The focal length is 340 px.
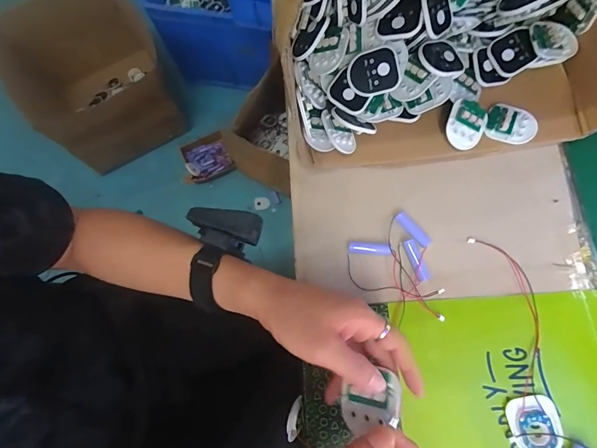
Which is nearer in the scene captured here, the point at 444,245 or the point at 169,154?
the point at 444,245

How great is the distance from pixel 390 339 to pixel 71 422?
34.7 cm

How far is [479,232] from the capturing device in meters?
0.398

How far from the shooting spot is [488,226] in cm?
39.8

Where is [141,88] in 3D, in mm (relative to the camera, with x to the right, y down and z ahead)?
(-475, -410, 1018)

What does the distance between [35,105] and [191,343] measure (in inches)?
56.37

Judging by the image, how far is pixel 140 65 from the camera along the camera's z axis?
1.354m

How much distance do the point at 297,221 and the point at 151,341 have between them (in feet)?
0.814

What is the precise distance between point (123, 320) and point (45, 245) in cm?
15.5

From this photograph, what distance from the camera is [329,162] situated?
420mm

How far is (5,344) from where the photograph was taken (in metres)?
0.277

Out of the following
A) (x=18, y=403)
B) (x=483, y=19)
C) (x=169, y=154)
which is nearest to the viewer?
(x=18, y=403)

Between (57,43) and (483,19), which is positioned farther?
(57,43)

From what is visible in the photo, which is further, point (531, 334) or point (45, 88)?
point (45, 88)

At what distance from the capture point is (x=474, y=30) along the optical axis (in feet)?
1.394

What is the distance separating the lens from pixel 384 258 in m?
0.393

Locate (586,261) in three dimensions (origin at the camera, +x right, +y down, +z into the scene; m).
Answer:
(0.331, 0.043, 0.387)

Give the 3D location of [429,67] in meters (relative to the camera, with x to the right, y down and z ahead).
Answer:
(0.152, -0.181, 0.390)

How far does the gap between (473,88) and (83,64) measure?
139.1 centimetres

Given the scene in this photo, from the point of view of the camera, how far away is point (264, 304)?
0.279m

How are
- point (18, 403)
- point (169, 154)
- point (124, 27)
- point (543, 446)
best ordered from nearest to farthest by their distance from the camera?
1. point (18, 403)
2. point (543, 446)
3. point (124, 27)
4. point (169, 154)

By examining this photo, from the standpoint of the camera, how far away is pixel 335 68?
0.394 m

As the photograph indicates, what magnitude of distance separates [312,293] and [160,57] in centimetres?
125.8
